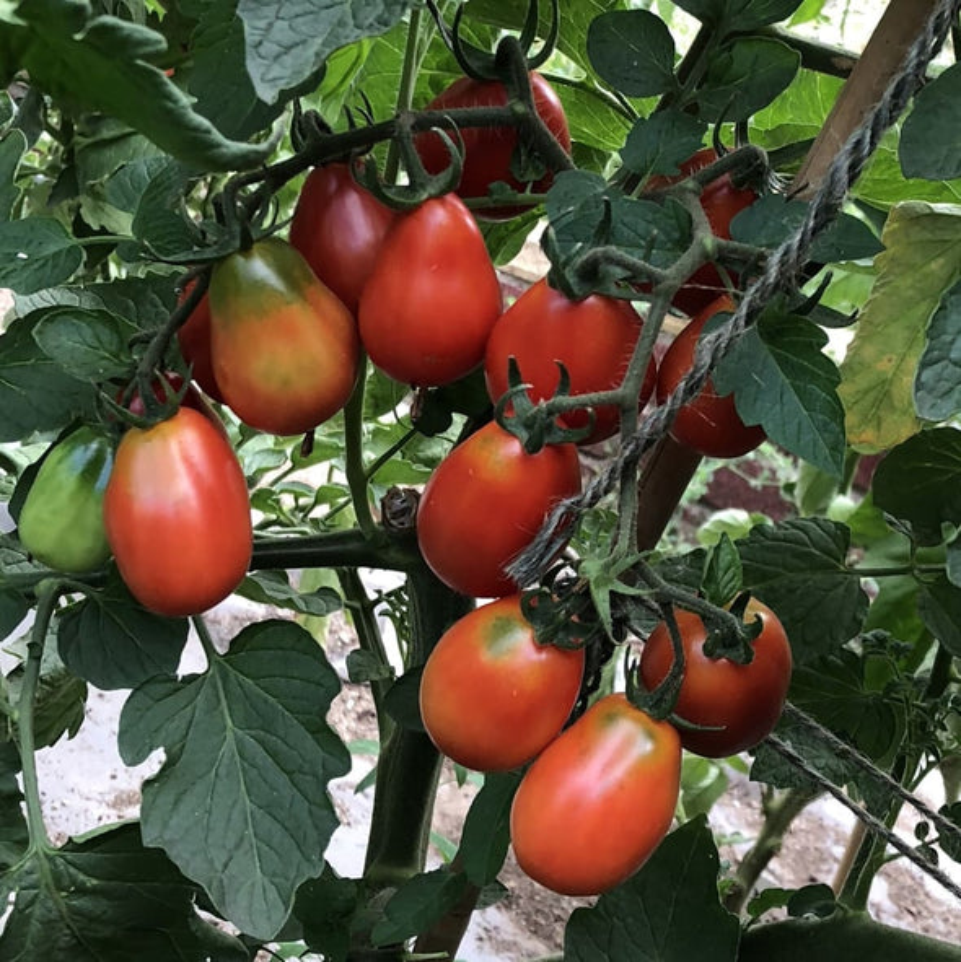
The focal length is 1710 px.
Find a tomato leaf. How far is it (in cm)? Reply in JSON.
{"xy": [243, 770], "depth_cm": 54.8}
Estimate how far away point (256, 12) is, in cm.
41.6
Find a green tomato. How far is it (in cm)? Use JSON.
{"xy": [69, 503], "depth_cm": 52.8}
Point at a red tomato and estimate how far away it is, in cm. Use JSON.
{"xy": [178, 515], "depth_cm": 48.9}
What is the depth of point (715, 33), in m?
0.534
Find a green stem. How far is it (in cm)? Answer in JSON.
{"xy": [26, 712], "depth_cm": 56.4}
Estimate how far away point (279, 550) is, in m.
0.594
